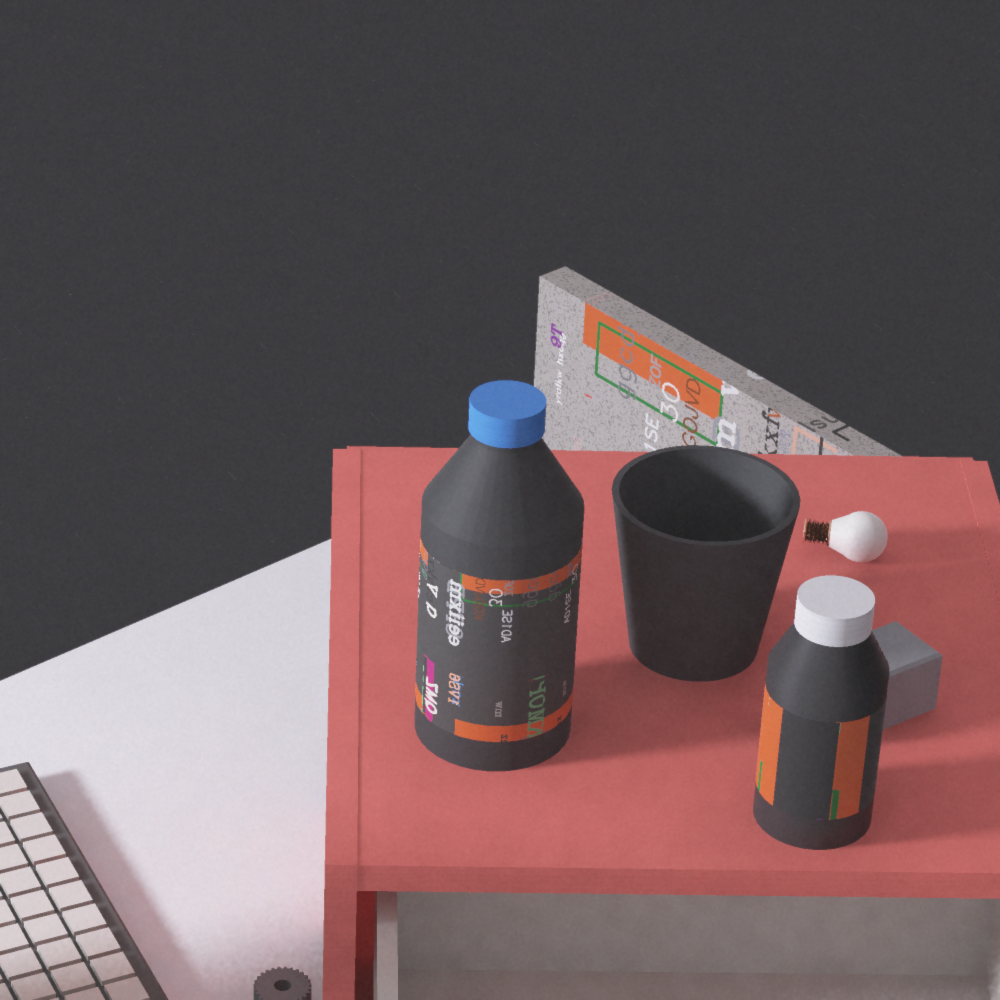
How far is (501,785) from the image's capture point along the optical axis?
1374 mm

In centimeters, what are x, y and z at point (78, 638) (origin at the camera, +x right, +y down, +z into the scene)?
(-37.9, 12.5, 306.5)

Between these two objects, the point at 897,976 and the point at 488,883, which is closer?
the point at 488,883

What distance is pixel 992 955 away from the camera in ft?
4.655

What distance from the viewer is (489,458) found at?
1325 mm

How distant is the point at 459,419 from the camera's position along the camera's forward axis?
11.211 ft

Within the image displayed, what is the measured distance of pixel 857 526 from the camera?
1512 millimetres

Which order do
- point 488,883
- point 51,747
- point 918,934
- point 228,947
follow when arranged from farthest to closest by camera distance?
point 51,747 > point 228,947 > point 918,934 > point 488,883

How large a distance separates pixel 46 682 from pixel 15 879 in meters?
0.186

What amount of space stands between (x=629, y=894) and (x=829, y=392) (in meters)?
2.125

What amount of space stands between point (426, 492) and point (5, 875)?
15.06 inches

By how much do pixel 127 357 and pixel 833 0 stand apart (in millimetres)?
1262

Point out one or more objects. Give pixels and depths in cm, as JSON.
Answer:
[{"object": "bulb", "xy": [850, 535], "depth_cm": 151.2}]

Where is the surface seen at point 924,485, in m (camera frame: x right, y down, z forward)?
(0.197, -0.007, 1.583)

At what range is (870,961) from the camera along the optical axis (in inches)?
56.20

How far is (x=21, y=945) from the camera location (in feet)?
5.165

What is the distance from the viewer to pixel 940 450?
134.01 inches

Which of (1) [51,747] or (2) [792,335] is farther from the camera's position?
(2) [792,335]
